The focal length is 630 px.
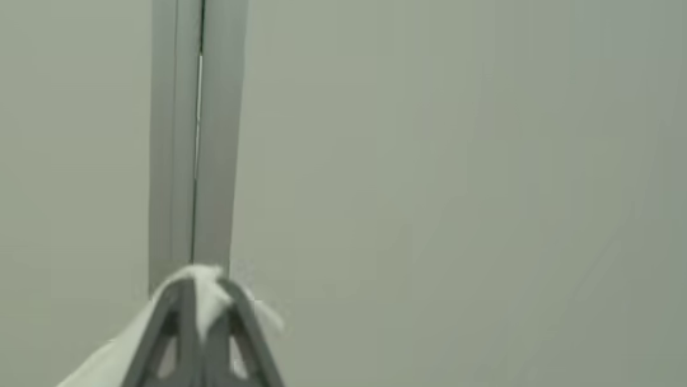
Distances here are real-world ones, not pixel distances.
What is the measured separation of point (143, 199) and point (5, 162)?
0.120 metres

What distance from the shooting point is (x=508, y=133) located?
0.506 metres

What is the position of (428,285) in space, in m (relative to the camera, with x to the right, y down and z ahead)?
(0.067, 0.075, 0.527)

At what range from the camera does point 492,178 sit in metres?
0.512

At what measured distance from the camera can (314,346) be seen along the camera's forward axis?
53.7 cm

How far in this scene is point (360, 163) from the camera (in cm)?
51.1

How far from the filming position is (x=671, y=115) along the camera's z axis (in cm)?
50.3

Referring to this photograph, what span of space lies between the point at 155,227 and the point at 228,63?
144mm

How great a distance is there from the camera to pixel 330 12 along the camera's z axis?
490mm

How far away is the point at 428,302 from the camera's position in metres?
0.530

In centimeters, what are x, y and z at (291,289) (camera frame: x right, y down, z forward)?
(-4.3, 8.0, 52.8)

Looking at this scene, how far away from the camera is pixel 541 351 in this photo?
536 millimetres

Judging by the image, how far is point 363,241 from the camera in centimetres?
52.2

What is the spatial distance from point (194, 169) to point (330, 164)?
0.110 m

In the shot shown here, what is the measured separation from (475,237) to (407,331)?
94 millimetres

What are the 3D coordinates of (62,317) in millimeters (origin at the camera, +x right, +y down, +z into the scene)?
(-245, 107, 511)

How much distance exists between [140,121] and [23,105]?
0.098m
